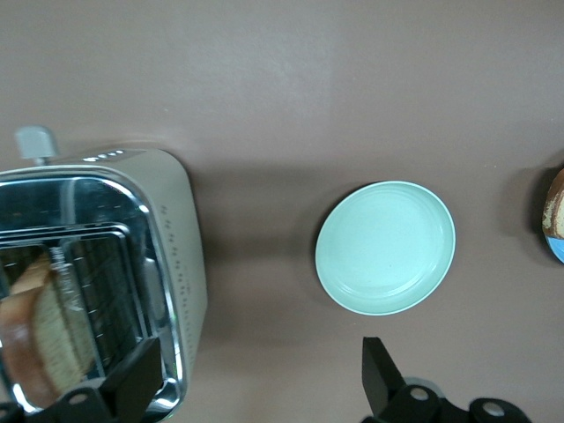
In camera coordinates, the point at (57, 394) has a depth of 26 cm.
The point at (299, 275) appears at a camera distance of 49 cm.
In this image, the depth of the point at (540, 196) is roughly 49 cm.
Looking through the camera, the point at (534, 308) is about 55 cm away.
The estimated depth of the point at (310, 250) from the camera is 48 cm.
Comparing how far the point at (206, 373) and the point at (448, 85) are from the camera, the nearer is the point at (448, 85).
